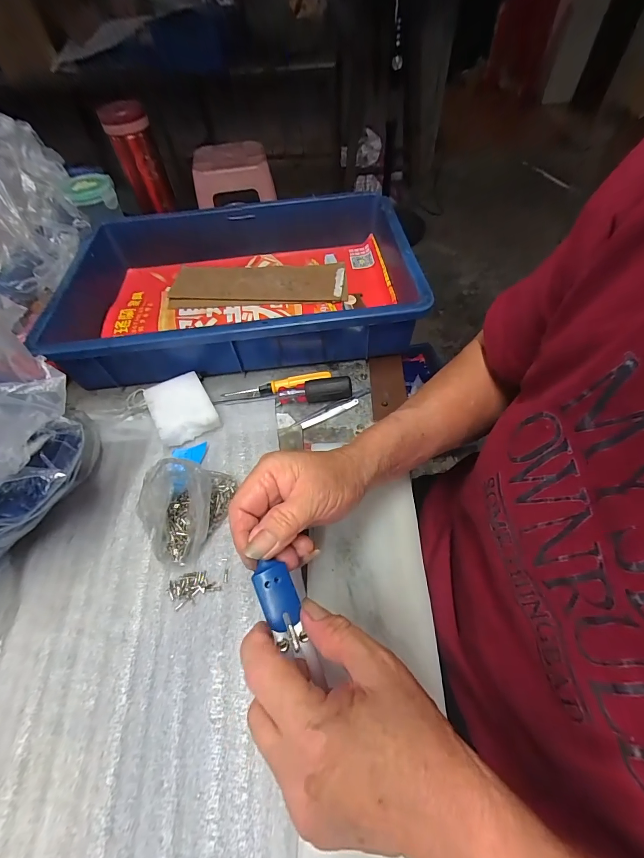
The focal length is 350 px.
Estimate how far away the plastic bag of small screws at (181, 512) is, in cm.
29.2
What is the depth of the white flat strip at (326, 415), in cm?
38.2
